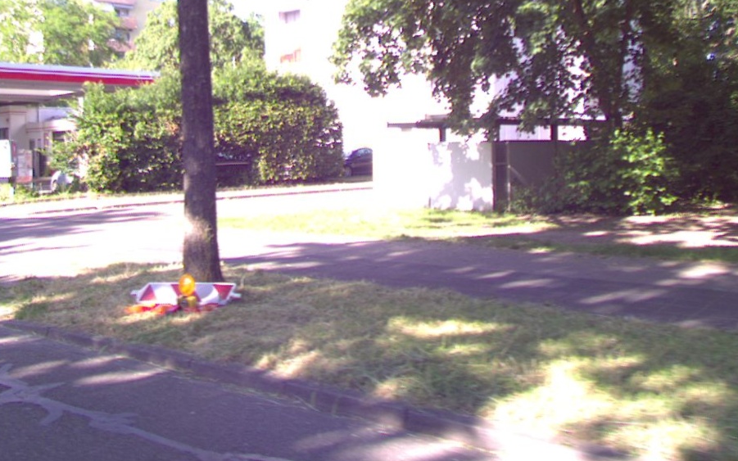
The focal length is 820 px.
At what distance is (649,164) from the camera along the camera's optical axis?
624 inches

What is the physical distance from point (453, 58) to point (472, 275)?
966 centimetres

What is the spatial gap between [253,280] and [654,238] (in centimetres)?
738

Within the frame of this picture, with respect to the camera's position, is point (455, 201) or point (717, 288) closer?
point (717, 288)

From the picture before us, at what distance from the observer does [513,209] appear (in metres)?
18.9

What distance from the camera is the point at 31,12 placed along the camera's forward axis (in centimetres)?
7320

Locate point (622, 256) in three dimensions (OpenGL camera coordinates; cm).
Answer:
(320, -30, -1082)

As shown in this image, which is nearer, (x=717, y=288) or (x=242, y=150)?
(x=717, y=288)

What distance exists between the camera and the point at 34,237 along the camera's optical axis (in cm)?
1589

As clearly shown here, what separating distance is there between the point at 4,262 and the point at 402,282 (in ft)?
22.2

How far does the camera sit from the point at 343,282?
9.17m

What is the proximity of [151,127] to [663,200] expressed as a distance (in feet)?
52.9

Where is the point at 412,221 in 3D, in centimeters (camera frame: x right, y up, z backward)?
(84, 20, -1669)

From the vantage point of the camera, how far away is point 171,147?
26671 mm

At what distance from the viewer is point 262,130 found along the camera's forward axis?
94.5ft

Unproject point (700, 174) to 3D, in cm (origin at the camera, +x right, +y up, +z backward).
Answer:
(730, 124, -1883)

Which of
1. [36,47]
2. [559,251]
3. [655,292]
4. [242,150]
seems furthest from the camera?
[36,47]

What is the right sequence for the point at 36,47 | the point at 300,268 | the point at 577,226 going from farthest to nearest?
1. the point at 36,47
2. the point at 577,226
3. the point at 300,268

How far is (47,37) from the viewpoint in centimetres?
6794

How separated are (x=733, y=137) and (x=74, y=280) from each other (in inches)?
587

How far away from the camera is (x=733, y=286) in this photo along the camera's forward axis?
337 inches

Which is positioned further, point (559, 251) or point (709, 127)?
point (709, 127)

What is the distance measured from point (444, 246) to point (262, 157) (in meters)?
17.6
